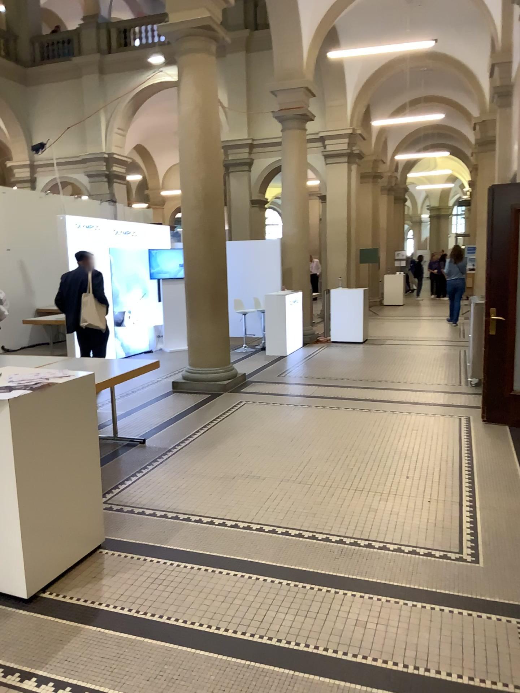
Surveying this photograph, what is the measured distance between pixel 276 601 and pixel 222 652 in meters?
0.41

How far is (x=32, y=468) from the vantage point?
269cm

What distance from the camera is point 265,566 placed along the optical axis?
2.99 metres

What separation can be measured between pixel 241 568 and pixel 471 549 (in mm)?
1245

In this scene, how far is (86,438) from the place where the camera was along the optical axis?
10.1 feet

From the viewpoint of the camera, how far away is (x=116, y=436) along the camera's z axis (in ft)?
16.3

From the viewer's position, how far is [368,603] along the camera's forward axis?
104 inches

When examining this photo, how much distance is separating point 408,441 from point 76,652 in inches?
125

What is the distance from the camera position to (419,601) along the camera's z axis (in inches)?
104

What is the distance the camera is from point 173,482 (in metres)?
4.14

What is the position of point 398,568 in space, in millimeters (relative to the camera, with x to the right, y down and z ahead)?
(698, 1142, 2938)

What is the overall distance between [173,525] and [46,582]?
821 mm

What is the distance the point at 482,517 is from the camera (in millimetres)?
3469

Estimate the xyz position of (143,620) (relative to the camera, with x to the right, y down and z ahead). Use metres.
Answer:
(-0.52, 1.22, 2.56)

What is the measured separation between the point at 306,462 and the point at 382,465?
0.57 meters

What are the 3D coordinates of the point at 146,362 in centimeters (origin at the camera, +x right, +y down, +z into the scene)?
(-97, 15, 485)

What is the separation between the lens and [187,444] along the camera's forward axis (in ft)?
16.2
